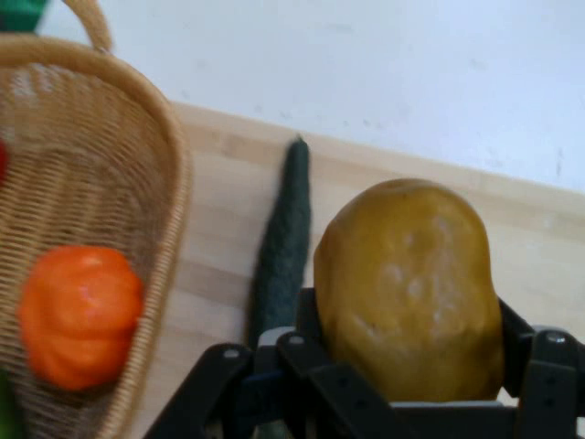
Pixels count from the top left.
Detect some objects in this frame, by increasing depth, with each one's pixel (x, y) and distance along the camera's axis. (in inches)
- orange pumpkin: [80, 307]; 11.7 in
- green object: [12, 424]; 12.5 in
- green object: [277, 281]; 13.8 in
- red vegetable: [4, 156]; 16.3 in
- wicker basket: [98, 154]; 16.9 in

